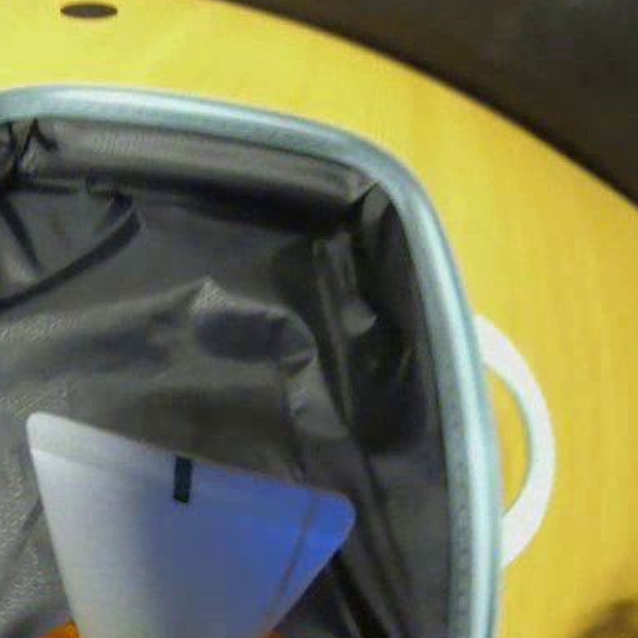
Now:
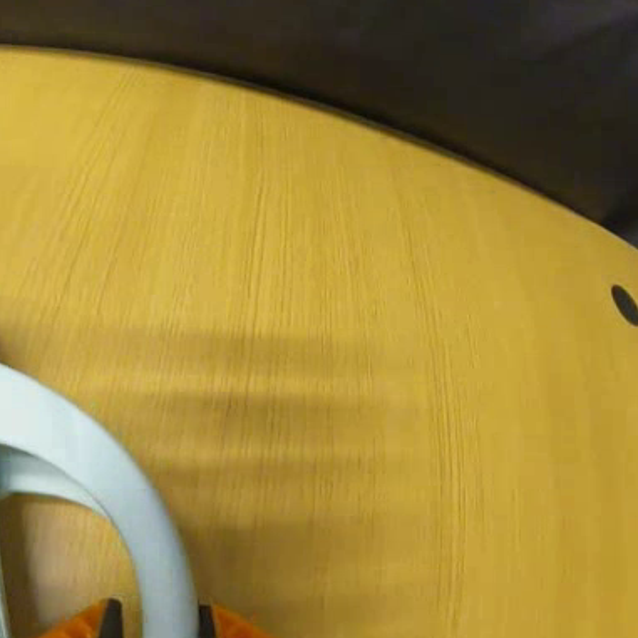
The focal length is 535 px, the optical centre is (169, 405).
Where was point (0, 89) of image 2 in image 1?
[280, 49]
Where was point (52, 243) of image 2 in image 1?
hidden
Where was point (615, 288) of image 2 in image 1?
out of view
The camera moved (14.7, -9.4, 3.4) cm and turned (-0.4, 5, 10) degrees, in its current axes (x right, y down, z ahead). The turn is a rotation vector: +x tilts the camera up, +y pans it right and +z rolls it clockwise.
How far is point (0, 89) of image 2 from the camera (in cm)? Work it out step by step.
Same point in image 1: (280, 49)
Lens distortion: too large to triangulate
Estimated depth ≈ 36.9 cm
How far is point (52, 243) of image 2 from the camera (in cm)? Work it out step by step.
Same point in image 1: hidden, so can't triangulate
Estimated depth ≈ 30.8 cm
